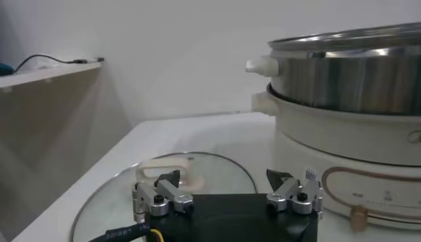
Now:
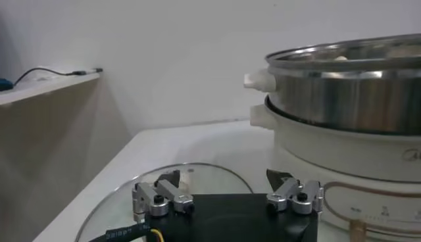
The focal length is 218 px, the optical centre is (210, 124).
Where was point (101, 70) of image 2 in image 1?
[103, 60]
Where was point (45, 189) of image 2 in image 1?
[45, 179]
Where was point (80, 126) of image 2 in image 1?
[81, 116]
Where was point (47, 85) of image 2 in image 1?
[48, 72]
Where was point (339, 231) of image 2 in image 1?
[341, 217]
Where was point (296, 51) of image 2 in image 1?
[300, 39]
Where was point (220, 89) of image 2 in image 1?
[222, 81]
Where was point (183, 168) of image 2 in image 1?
[183, 156]
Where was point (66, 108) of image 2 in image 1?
[66, 98]
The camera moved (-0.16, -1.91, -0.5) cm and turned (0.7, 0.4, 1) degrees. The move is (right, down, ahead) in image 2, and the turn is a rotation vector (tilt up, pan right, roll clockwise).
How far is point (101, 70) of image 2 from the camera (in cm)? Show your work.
Same point in image 1: (103, 60)
Lens distortion: small
Corrected for the turn = (103, 60) rotated by (-0.7, -0.4, -1) degrees = (100, 65)
Disparity in y = 65 - 70 = -5 px, too small to triangulate
Estimated depth ≈ 70.0 cm
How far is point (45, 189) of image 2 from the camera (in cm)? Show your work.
Same point in image 1: (45, 179)
Lens distortion: small
Corrected for the turn = (45, 179) rotated by (-0.7, -0.4, -1) degrees = (43, 185)
Disparity in y = 185 - 189 = -4 px, too small to triangulate
Estimated depth ≈ 89.8 cm
